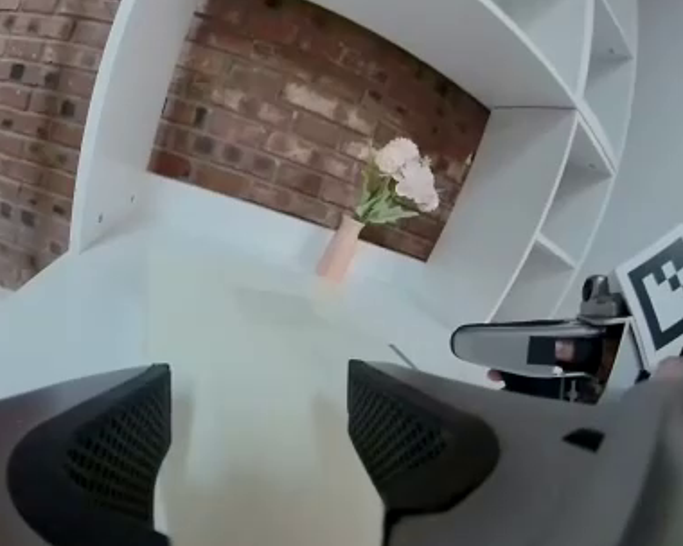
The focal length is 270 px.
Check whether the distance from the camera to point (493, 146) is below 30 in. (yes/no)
yes
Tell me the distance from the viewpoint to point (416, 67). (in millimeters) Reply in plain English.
Looking through the camera, point (416, 67) is about 559 mm away.
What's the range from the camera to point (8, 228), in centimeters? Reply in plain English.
Looking through the camera, point (8, 228) is about 35.2 cm away.
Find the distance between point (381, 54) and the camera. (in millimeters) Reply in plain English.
Seen from the camera, point (381, 54) lies at a depth of 518 mm.
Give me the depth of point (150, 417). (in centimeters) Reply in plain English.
The distance between the lens and point (150, 417) is 6.9 cm.
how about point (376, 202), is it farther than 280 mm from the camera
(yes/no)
yes
